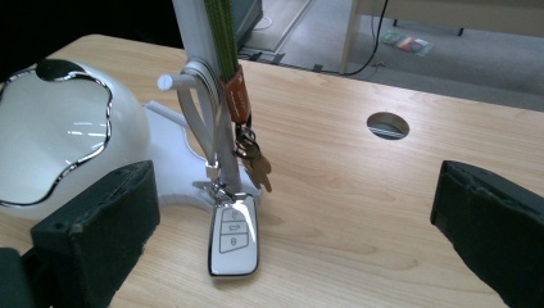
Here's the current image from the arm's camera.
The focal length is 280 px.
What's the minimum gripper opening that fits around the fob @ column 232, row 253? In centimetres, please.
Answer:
Somewhere near 4 centimetres.
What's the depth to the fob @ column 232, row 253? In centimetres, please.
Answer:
21 centimetres.
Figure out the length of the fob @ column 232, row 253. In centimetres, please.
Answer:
It measures roughly 6 centimetres.
